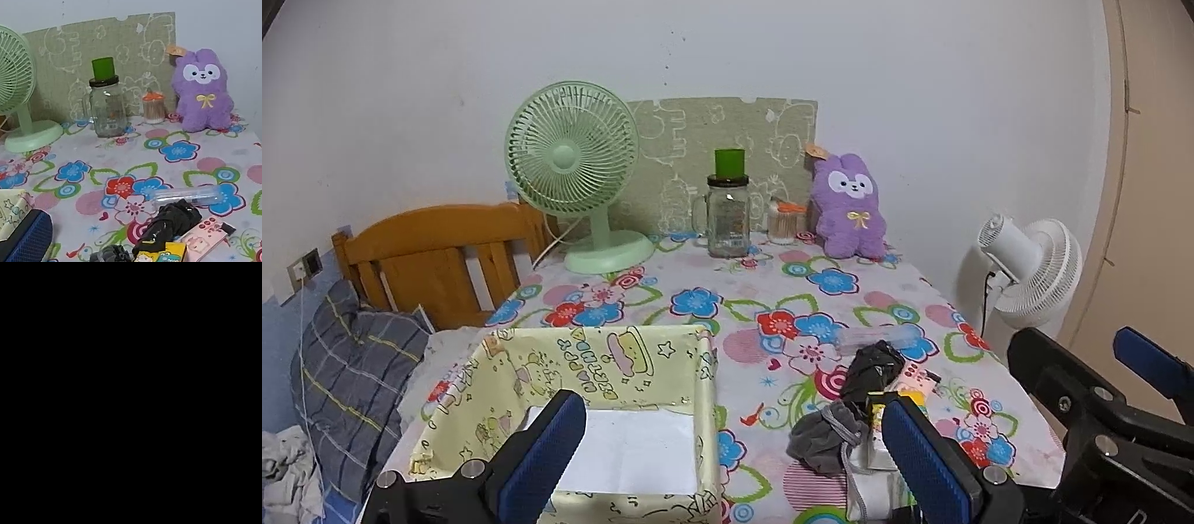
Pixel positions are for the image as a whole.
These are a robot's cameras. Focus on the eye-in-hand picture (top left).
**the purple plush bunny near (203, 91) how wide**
5.0 in.

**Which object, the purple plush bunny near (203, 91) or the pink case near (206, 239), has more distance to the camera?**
The purple plush bunny.

